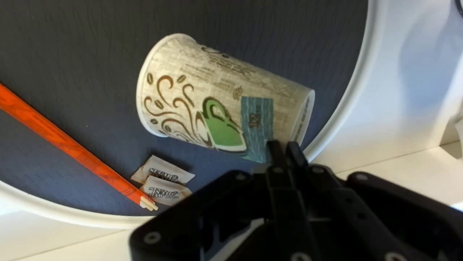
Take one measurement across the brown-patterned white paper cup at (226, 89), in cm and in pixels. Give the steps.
Real span ≈ 6.3 cm
Edge pixels: (210, 148), (235, 58)
Apparent span = √((235 - 210)² + (148 - 58)²) = 93 px
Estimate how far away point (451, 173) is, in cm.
40.7
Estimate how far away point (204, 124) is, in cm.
17.5
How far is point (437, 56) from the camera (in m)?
0.330
